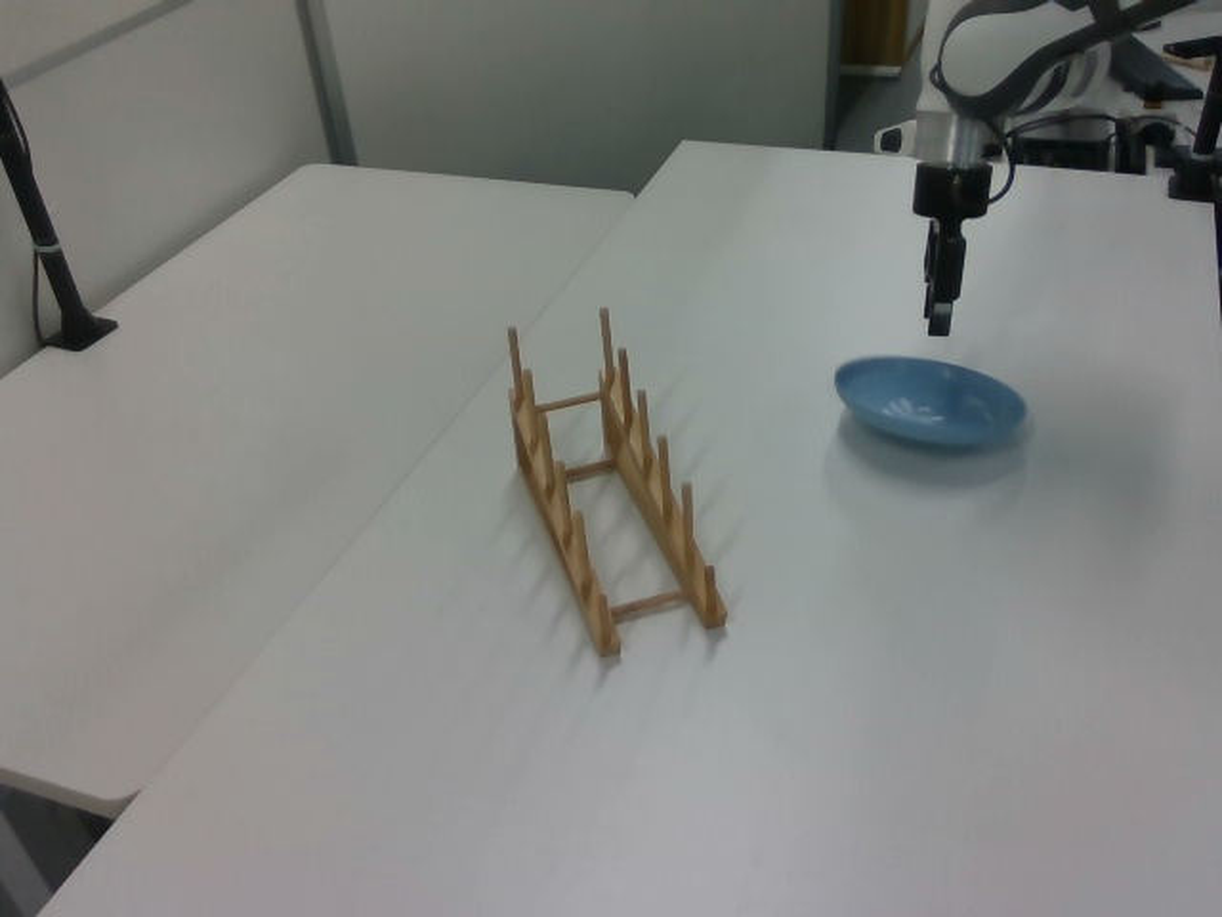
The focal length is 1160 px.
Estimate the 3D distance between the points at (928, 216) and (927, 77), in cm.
13.6
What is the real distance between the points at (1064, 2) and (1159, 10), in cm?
7.5
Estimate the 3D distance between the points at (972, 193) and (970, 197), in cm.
0.4
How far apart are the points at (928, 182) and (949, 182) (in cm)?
2.2
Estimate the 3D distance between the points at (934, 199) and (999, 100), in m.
0.169
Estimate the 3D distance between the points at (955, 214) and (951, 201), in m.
0.014
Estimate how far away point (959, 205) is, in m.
1.170
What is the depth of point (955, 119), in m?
1.137
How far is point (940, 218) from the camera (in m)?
1.179
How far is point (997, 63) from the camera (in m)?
0.998
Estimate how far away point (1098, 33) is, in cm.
94.8
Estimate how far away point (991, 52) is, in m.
0.998
